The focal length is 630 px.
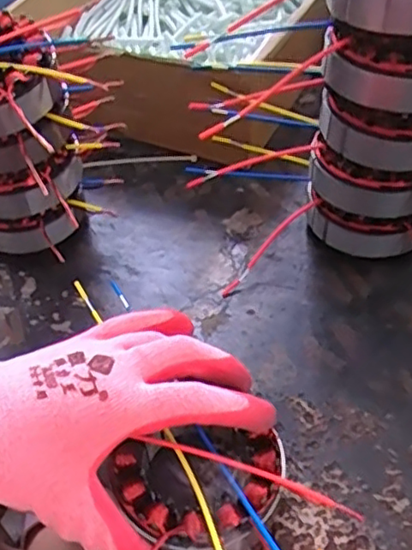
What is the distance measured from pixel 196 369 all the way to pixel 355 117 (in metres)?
0.18

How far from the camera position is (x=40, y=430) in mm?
271

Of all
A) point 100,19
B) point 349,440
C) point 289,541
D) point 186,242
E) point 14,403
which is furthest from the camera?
point 100,19

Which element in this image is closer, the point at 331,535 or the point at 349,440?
the point at 331,535

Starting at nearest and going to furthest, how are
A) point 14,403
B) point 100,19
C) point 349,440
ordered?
point 14,403 < point 349,440 < point 100,19

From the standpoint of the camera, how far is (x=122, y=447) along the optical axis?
1.045 ft

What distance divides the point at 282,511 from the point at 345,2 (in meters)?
0.27

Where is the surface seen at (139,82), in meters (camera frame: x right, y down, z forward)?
(-0.053, -0.151, 0.497)

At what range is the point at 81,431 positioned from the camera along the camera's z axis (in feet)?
0.91

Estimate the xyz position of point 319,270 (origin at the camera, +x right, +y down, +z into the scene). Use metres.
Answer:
(0.079, -0.003, 0.452)

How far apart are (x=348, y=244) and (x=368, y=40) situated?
0.14 meters

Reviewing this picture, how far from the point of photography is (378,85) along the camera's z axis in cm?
36.2

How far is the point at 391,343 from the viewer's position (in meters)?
0.41

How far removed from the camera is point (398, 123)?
14.52 inches

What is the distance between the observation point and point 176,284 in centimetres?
44.2

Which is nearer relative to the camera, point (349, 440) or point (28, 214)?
point (349, 440)

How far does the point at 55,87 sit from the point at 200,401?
211 millimetres

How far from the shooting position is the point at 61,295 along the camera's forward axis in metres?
0.44

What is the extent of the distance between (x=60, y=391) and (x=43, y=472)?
0.04m

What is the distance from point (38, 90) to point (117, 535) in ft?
0.80

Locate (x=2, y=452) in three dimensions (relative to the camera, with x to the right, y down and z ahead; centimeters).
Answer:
(-8.6, 7.5, 26.5)

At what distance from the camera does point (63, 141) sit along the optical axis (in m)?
0.41

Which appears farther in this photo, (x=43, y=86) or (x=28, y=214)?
(x=28, y=214)
